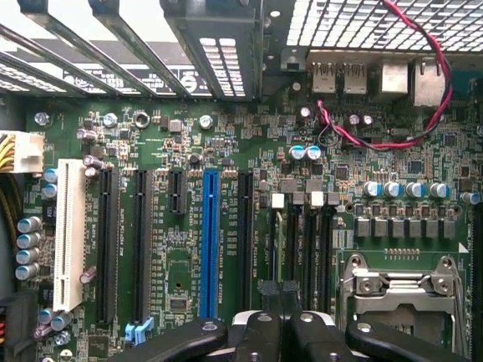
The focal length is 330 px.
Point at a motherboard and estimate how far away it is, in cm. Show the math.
Location: (173, 205)
Opposite edges: (41, 228), (472, 220)
Apparent span = √((472 - 41)² + (228 - 220)²) = 431 px
Actual span ≈ 26.6 cm
Distance = focal length · actual span / apparent span = 330 · 26.6 / 431 = 20.4 cm
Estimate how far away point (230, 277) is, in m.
0.200
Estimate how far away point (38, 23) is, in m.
0.101
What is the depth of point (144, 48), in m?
0.120
